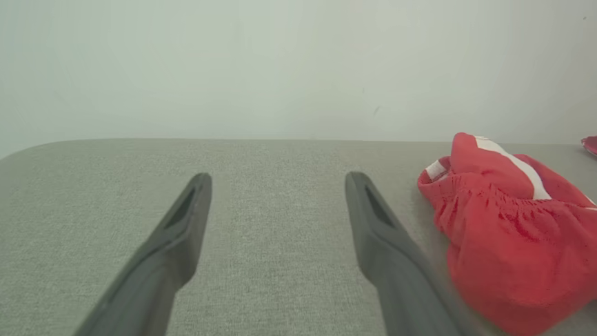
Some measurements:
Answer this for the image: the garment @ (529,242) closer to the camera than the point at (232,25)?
yes

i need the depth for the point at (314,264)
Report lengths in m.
The point at (314,264) sits about 0.261 m away.

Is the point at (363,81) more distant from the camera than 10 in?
yes

